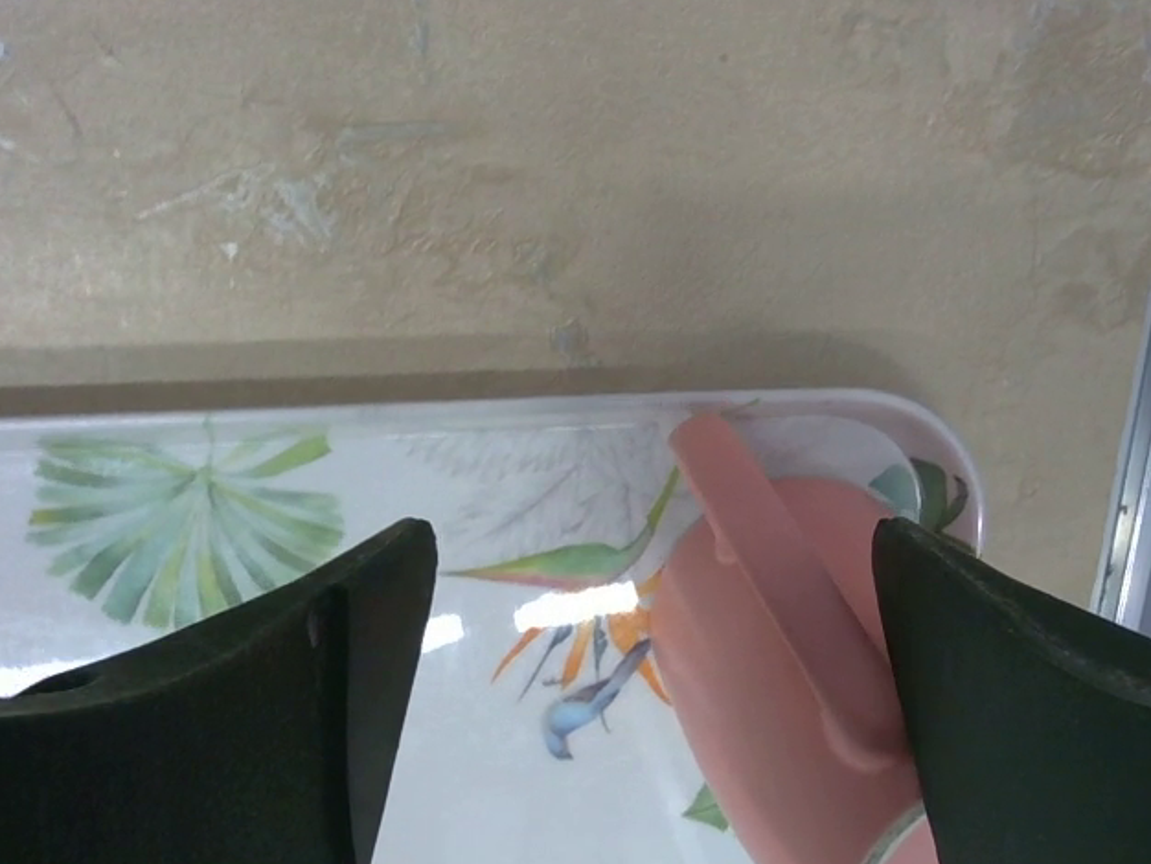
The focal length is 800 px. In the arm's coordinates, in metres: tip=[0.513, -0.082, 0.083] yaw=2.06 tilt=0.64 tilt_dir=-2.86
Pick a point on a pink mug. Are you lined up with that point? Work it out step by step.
Pink mug: at (833, 804)
Spot straight below the gripper: (619, 442)
Gap right in the image ≈ 0.027 m
Gap up in the image ≈ -0.039 m
Image right, in the arm's axes = (cos(yaw), sin(yaw)) = (cos(2.06), sin(2.06)) = (-0.470, 0.883)
Image up, in the arm's axes = (-sin(yaw), cos(yaw)) = (-0.883, -0.470)
Move = gap right × image right + gap up × image up = 0.027 × (-0.470, 0.883) + (-0.039) × (-0.883, -0.470) = (0.022, 0.042) m
New position = tip + move = (0.513, -0.082) + (0.022, 0.042) = (0.535, -0.040) m
Length of the move = √(0.022² + 0.042²) = 0.047 m
Lined up (within 0.02 m)? 0.047 ≥ 0.02, so no
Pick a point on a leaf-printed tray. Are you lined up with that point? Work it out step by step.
Leaf-printed tray: at (70, 532)
Spot straight below the gripper: (619, 442)
Gap right in the image ≈ -0.133 m
Gap up in the image ≈ -0.016 m
Image right, in the arm's axes = (cos(yaw), sin(yaw)) = (cos(2.06), sin(2.06)) = (-0.470, 0.883)
Image up, in the arm's axes = (-sin(yaw), cos(yaw)) = (-0.883, -0.470)
Move = gap right × image right + gap up × image up = -0.133 × (-0.470, 0.883) + (-0.016) × (-0.883, -0.470) = (0.077, -0.110) m
New position = tip + move = (0.513, -0.082) + (0.077, -0.110) = (0.590, -0.192) m
Length of the move = √(0.077² + (-0.110)²) = 0.134 m
Lined up (within 0.02 m)? 0.134 ≥ 0.02, so no
